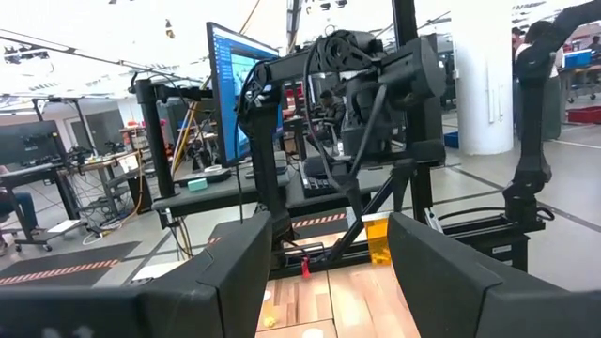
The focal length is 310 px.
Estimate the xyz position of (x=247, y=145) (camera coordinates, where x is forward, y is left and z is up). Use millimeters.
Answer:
(1038, 190, 88)

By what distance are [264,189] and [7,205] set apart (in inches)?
172.82

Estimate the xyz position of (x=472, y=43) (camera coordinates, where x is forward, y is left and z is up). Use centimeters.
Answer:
(369.2, -208.0, 157.2)

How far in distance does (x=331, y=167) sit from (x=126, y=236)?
151.39 inches

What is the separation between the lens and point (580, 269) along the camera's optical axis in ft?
5.635

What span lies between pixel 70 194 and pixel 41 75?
1.748 m

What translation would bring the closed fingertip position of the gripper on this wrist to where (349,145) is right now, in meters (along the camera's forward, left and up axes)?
(0.305, -0.053, 0.054)

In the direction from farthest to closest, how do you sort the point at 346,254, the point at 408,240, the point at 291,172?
the point at 291,172
the point at 346,254
the point at 408,240

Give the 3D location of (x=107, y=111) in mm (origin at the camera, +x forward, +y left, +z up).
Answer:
(4583, 2974, 922)

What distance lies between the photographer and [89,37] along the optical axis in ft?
13.062

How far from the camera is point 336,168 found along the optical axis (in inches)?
16.83

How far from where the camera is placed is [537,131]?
0.624 meters

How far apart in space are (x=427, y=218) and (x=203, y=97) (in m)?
0.876

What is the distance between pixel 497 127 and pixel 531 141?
388.8 cm

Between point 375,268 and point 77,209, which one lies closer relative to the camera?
point 375,268

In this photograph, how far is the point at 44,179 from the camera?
365.3 centimetres

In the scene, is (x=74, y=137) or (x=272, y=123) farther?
(x=74, y=137)

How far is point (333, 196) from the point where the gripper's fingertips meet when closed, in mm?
895

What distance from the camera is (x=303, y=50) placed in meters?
0.490

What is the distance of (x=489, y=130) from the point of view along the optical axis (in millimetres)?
3939

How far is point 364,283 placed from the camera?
0.629 meters

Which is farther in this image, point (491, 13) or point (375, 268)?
point (491, 13)

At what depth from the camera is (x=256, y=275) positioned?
0.205 ft

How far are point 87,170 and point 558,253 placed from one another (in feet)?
15.863

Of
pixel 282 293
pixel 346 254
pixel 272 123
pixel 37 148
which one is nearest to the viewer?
pixel 282 293

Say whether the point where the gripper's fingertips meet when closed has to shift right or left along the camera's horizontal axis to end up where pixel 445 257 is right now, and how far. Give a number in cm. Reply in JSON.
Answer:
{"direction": "right", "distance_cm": 2.0}

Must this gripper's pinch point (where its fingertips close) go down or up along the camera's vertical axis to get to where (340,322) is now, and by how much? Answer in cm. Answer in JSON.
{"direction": "down", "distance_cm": 24.8}
